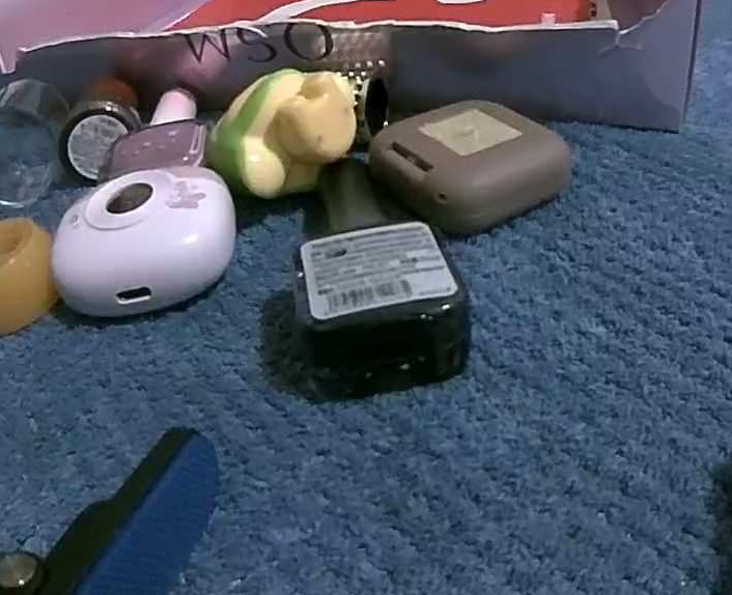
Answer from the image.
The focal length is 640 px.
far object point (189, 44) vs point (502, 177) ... point (189, 44)
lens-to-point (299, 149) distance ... 16.8 centimetres
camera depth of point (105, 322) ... 15.7 centimetres
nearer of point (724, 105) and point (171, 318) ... point (171, 318)
